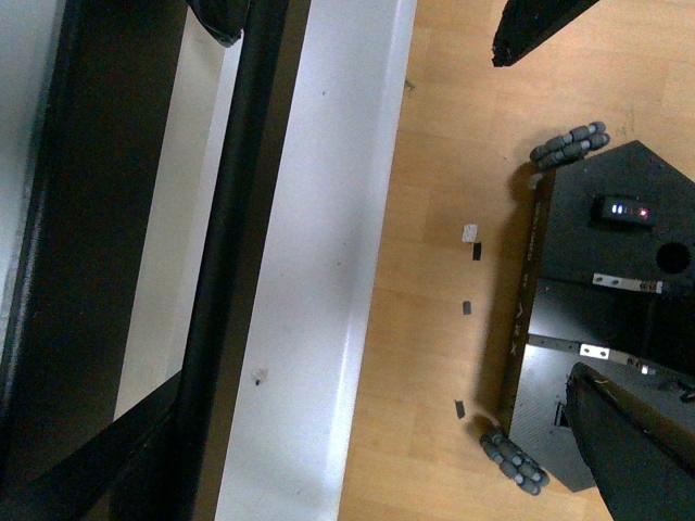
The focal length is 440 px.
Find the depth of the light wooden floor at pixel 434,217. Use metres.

0.983 metres.

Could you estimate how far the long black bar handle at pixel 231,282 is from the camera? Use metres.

Its depth is about 0.074 metres.

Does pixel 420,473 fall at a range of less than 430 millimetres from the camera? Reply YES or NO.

NO.

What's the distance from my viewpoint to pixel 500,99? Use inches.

About 37.7 inches from the camera.

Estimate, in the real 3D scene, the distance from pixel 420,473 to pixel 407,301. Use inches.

approx 15.7 inches

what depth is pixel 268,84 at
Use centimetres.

The camera is 7.3 centimetres from pixel 268,84.

